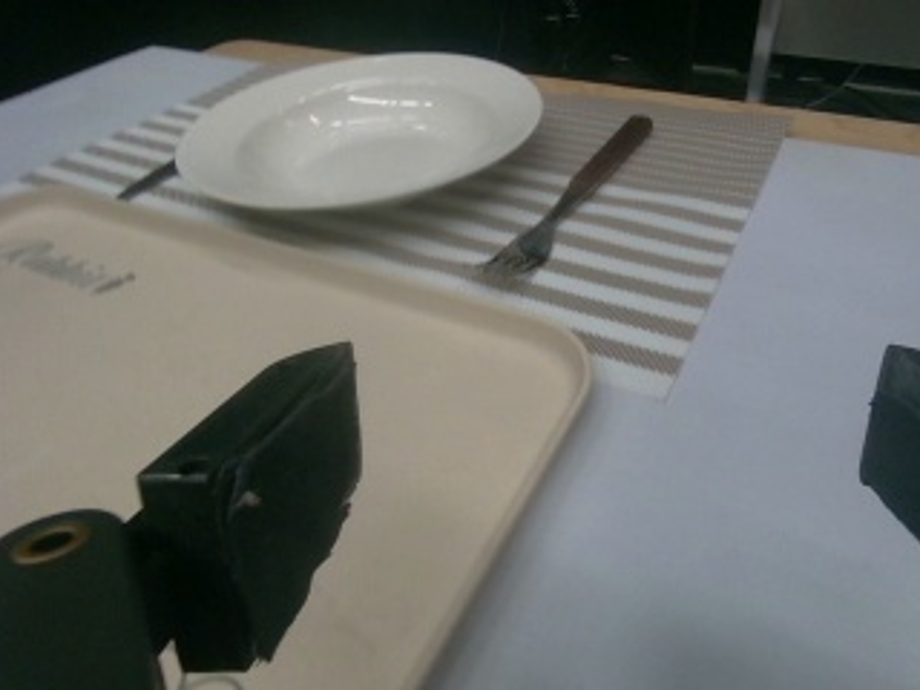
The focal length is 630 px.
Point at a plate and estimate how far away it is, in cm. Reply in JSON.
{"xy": [357, 133], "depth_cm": 41.9}
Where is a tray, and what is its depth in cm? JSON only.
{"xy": [119, 309], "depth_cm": 29.8}
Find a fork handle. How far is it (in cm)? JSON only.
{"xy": [631, 136], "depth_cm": 39.7}
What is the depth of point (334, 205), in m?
0.296
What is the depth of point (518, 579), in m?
0.192
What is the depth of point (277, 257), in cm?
31.2
